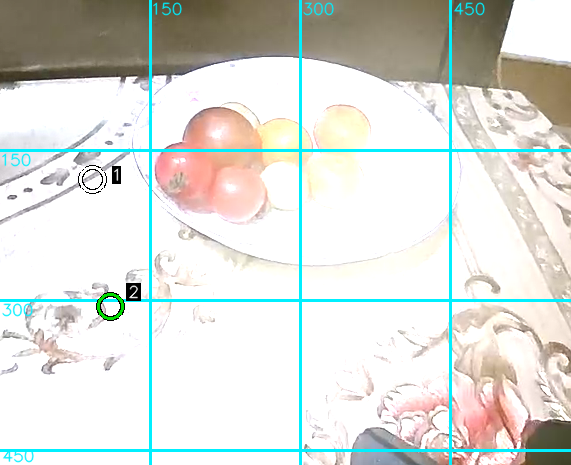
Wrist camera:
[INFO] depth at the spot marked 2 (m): 0.29
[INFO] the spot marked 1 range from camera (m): 0.36
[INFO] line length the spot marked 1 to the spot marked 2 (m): 0.10
